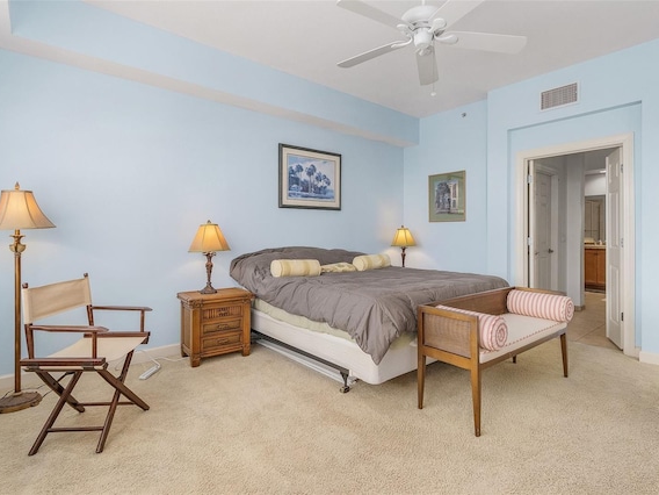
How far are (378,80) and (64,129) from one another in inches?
121

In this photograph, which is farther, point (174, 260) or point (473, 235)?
point (473, 235)

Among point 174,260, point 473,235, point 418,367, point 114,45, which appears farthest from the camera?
point 473,235

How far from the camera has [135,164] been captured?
3.42 metres

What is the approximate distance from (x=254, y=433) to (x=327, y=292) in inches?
43.1

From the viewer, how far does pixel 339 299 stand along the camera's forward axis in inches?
106

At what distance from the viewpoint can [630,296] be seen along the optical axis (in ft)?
11.2

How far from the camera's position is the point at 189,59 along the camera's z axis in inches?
133

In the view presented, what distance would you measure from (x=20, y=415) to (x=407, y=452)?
2474 millimetres

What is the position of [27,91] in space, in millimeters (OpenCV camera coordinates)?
(-2344, -1214, 2951)

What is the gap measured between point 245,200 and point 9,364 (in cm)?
241

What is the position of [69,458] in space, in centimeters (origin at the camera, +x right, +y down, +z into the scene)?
(-136, 110, 198)

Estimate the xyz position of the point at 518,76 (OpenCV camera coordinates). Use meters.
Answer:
(2.11, -1.91, 3.99)

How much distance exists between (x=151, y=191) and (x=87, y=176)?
1.65 feet

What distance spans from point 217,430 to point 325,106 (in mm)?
3563

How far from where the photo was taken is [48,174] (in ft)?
9.96

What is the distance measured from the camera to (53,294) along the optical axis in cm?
242

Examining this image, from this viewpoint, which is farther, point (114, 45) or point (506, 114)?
point (506, 114)

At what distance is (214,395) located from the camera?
107 inches

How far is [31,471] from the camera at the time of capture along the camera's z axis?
1878mm

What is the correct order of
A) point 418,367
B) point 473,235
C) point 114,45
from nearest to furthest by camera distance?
point 418,367 → point 114,45 → point 473,235

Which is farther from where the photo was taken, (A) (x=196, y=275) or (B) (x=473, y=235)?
(B) (x=473, y=235)

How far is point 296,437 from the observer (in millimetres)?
2127
